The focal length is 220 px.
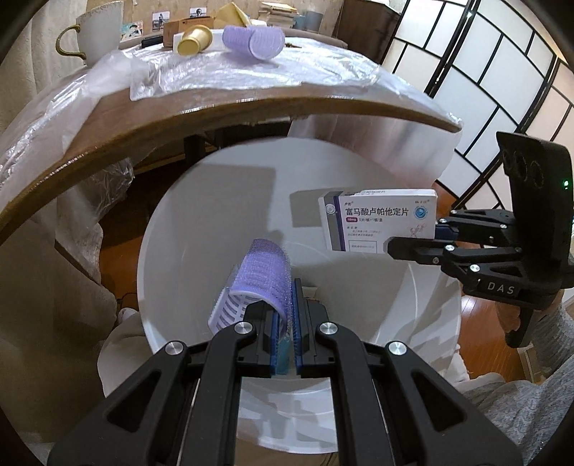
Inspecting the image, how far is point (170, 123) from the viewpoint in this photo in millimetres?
85

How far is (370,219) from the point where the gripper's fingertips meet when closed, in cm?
9.6

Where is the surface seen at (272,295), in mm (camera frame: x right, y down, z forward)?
(-6, 31, 109)

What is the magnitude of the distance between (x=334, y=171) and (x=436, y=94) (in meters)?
1.44

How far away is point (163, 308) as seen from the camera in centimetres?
12.0

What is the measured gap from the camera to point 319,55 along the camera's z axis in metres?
0.22

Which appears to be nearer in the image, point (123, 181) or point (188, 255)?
point (188, 255)

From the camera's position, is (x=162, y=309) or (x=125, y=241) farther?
(x=125, y=241)

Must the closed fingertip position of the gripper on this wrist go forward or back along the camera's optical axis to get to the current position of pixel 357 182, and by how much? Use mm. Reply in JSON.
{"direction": "forward", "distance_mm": 106}

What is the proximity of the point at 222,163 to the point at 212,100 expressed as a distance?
0.262ft

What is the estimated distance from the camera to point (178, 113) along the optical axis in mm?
84

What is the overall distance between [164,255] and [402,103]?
0.840 feet

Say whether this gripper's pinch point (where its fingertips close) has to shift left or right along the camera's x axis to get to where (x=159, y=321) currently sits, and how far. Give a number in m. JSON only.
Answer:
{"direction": "left", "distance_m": 0.076}

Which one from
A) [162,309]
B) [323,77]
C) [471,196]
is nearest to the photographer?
[162,309]

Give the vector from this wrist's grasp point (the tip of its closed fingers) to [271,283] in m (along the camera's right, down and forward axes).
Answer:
(-0.007, -0.008, -0.012)

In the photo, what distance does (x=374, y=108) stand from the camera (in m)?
0.15

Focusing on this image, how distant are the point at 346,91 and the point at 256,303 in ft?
0.54

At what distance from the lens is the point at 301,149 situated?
21.1cm

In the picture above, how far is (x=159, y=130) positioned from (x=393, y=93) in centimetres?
23.1

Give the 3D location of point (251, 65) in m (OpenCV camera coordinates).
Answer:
(-0.027, -0.137, 0.140)

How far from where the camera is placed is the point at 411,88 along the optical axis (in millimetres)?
262

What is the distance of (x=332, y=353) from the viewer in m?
0.07

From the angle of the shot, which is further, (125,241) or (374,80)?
(125,241)

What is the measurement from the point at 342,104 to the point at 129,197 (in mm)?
1065

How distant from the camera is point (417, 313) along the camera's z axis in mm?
201

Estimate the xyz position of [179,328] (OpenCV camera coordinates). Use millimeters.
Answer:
(-71, 64, 128)

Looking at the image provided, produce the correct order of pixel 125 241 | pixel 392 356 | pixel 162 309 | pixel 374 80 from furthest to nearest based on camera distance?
1. pixel 125 241
2. pixel 374 80
3. pixel 162 309
4. pixel 392 356
